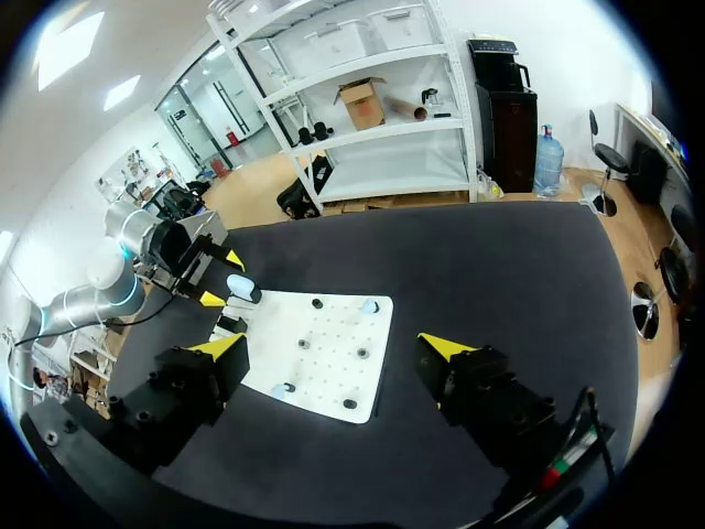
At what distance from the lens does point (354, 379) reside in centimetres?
23.6

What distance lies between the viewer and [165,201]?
2.146m

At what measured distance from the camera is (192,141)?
3323 mm

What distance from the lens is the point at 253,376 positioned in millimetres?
279

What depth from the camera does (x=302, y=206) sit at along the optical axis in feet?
5.887

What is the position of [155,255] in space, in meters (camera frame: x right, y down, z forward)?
(-0.302, -0.003, 0.298)

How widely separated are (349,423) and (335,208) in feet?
5.330

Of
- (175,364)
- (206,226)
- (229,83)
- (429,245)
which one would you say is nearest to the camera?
(175,364)

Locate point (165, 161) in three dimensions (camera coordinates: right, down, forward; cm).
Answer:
(-327.6, -181.2, 323.2)

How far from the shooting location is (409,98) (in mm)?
1289

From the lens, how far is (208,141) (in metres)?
3.522

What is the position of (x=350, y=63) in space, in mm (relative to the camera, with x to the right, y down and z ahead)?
(59, -957, 855)

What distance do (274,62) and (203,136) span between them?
3079 millimetres

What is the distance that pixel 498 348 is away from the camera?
19.7 centimetres

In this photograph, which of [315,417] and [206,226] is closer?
[315,417]

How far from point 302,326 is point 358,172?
1631mm

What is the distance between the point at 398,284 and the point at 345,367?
0.127 meters

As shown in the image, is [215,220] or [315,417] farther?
[215,220]

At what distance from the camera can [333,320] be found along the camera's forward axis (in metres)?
0.297

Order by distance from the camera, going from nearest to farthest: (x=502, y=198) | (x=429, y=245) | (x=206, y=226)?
(x=429, y=245), (x=206, y=226), (x=502, y=198)

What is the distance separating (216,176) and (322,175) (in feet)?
11.091

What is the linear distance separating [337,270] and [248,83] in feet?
4.510

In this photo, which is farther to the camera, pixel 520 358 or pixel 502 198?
pixel 502 198
